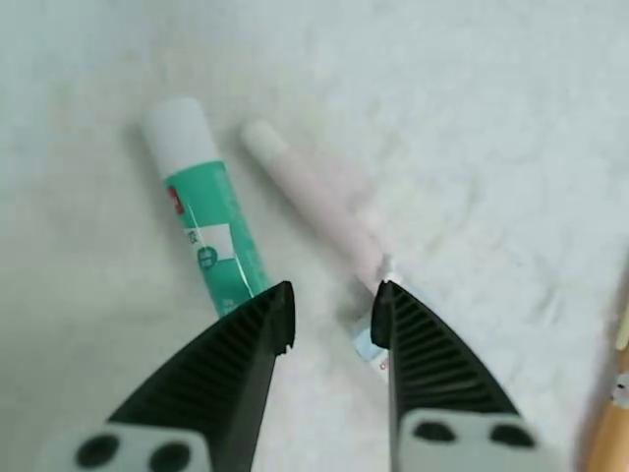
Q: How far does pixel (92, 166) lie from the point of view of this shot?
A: About 165 mm.
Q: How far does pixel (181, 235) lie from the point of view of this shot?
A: About 167 mm.
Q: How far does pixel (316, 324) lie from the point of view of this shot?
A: About 169 mm.
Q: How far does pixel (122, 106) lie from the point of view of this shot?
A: About 166 mm.
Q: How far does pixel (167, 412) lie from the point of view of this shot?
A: About 84 mm.
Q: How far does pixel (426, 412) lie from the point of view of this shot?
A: About 79 mm.
